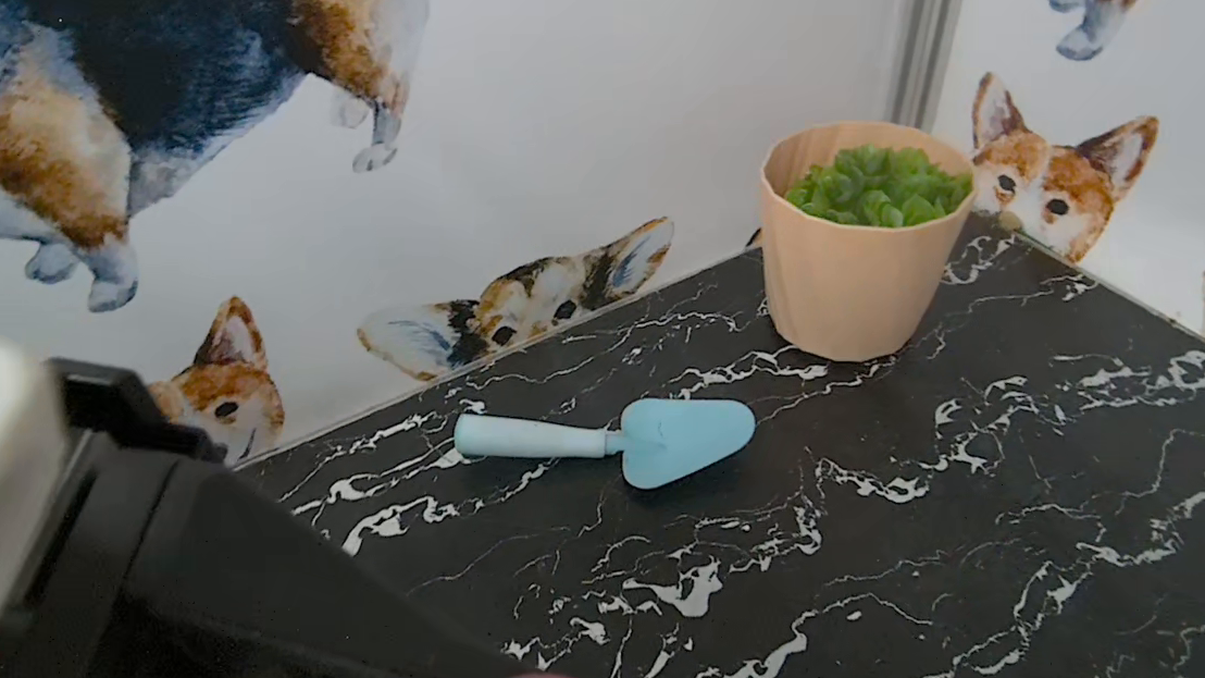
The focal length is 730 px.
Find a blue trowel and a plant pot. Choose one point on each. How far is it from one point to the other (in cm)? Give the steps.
Blue trowel: at (669, 440), depth ≈ 47.7 cm
Plant pot: at (851, 276), depth ≈ 46.3 cm
Difference in the image plane ≈ 15.0 cm
Depth difference = 47.7 − 46.3 = 1.4 cm
Straight-line distance = √(difference in the image plane² + depth difference²) = √(15.0² + 1.4²) = 15.1 cm
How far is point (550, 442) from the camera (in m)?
0.483
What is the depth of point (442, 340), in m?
0.605
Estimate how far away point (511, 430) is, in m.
0.484
